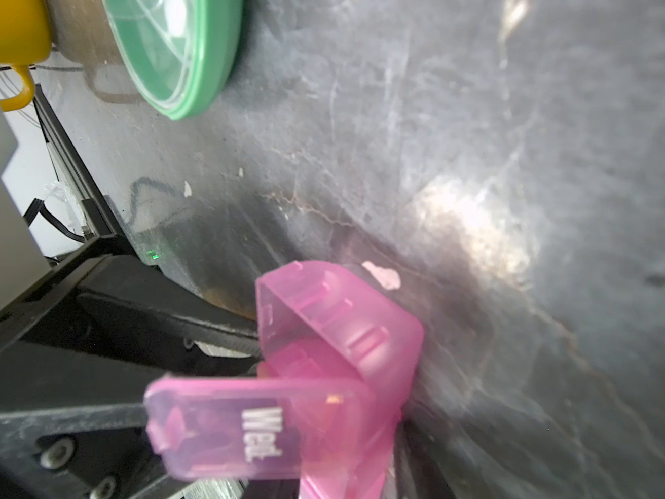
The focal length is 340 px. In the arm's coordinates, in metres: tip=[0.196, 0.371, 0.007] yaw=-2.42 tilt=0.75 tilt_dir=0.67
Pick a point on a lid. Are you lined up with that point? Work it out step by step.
Lid: pixel (226, 428)
Spot straight below the gripper: (350, 438)
Gap right in the picture ≈ -0.009 m
Gap up in the picture ≈ 0.023 m
Picture right, in the arm's axes = (cos(yaw), sin(yaw)) = (cos(-2.42), sin(-2.42)) = (-0.751, -0.661)
Picture up, in the arm's axes = (-sin(yaw), cos(yaw)) = (0.661, -0.751)
Move = gap right × picture right + gap up × picture up = -0.009 × (-0.751, -0.661) + 0.023 × (0.661, -0.751) = (0.022, -0.011) m
New position = tip + move = (0.196, 0.371) + (0.022, -0.011) = (0.218, 0.360) m
Length of the move = √(0.022² + (-0.011)²) = 0.025 m
Lined up (within 0.02 m)? 0.025 ≥ 0.02, so no
